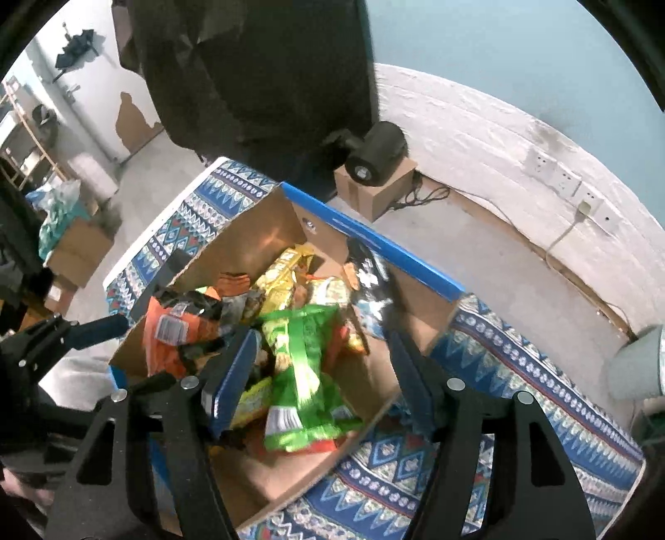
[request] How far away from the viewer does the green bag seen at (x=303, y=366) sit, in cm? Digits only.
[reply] 17.9
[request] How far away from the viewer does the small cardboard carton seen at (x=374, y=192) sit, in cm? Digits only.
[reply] 72.7
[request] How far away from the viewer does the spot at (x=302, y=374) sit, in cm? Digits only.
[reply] 17.7
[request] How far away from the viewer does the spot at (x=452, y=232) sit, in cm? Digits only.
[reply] 74.4
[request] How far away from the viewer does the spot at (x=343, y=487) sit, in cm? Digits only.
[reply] 19.0
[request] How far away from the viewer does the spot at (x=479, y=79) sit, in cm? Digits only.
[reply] 41.2
